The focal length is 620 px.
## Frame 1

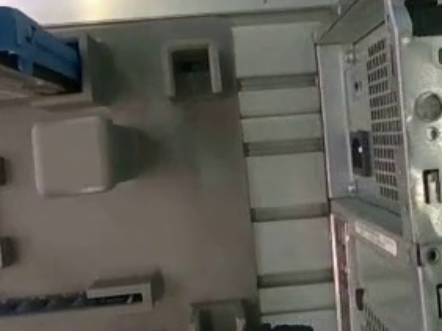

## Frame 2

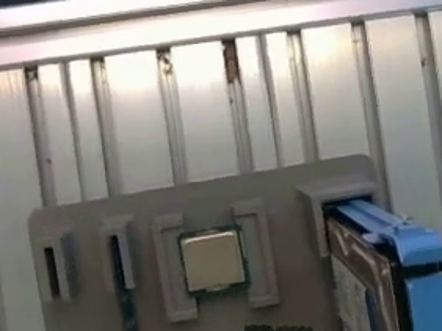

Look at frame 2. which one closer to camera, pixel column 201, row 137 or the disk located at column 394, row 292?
disk located at column 394, row 292
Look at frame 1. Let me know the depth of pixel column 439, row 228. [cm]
20.7
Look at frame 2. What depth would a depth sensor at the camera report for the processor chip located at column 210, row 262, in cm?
35.8
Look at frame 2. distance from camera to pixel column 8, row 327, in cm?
37.9
